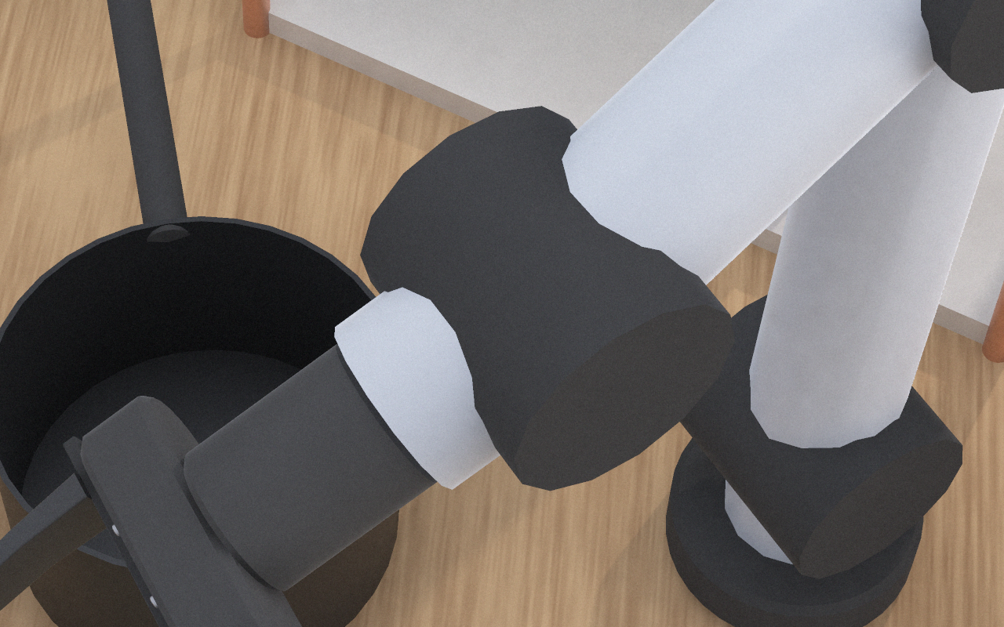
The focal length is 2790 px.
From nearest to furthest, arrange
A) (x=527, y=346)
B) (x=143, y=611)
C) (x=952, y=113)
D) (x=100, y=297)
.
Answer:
(x=527, y=346) → (x=952, y=113) → (x=143, y=611) → (x=100, y=297)

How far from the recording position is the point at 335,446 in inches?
39.63

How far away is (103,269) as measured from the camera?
1.379 metres

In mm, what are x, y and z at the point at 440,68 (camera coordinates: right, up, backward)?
(-34, 136, -1555)

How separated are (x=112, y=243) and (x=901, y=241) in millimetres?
418

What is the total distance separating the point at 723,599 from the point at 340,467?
40.7 centimetres

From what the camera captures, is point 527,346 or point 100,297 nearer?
point 527,346

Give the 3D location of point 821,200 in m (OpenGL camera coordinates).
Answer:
(0.132, 0.047, -1.150)

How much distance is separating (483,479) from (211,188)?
0.234 metres

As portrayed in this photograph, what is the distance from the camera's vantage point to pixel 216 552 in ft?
3.326

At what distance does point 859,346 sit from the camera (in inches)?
47.60

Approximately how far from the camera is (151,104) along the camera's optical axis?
1396 mm

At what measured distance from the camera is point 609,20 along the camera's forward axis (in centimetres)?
157.8

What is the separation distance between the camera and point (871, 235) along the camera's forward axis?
3.757 feet

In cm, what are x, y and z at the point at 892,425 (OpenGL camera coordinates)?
(17.9, -5.1, -128.0)

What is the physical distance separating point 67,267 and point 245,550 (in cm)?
38.0

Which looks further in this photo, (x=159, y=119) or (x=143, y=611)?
(x=159, y=119)

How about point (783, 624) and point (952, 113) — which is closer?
point (952, 113)

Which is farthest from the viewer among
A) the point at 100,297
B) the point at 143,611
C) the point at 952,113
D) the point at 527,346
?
the point at 100,297

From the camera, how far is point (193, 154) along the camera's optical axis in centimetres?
153.7

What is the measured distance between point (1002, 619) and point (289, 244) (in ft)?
1.316

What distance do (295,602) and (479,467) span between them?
1.010ft

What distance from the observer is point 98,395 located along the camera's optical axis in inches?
56.82
